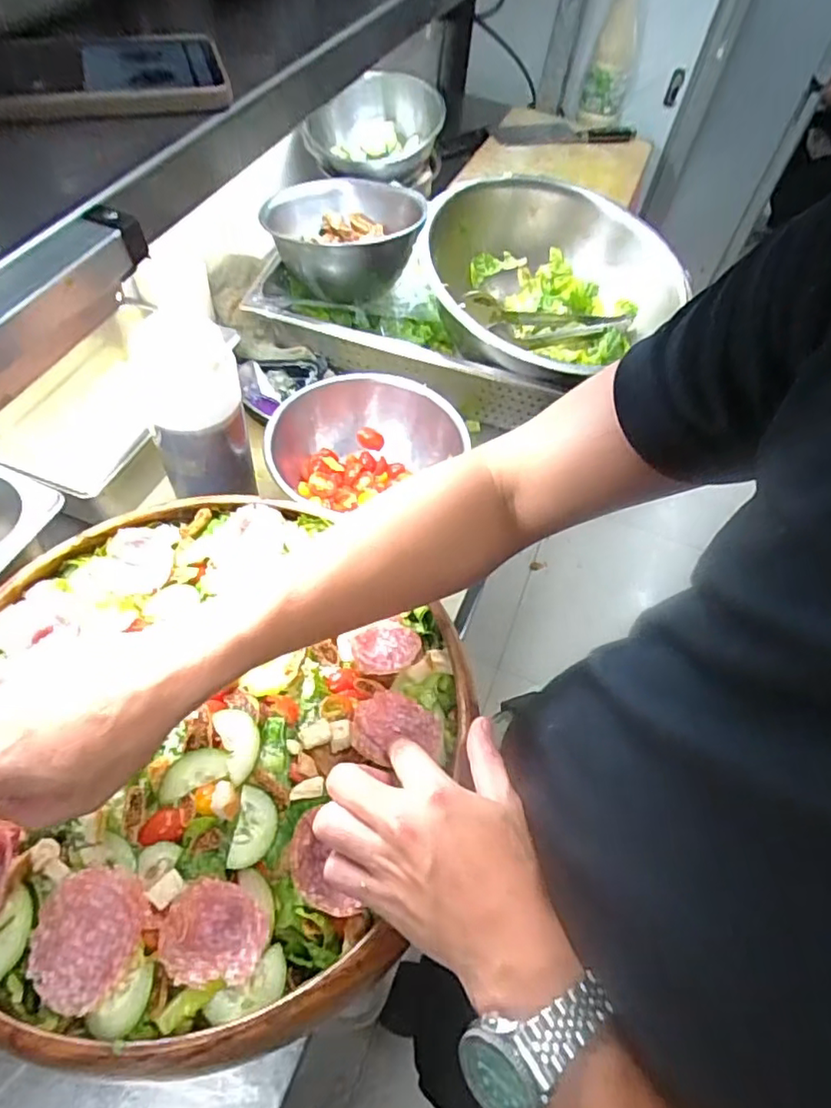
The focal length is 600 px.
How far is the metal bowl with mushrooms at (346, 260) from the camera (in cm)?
73.3
